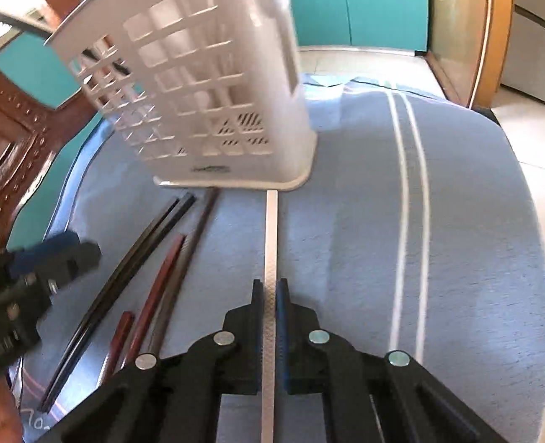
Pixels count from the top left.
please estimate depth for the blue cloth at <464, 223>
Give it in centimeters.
11.4 centimeters.
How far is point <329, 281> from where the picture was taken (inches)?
4.9 inches.
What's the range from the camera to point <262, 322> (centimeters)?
9.1 centimeters.
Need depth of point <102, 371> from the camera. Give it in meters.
0.120 meters.
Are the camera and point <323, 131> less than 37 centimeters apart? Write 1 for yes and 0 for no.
1
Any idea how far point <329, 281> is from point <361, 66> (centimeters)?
127.5 centimeters.
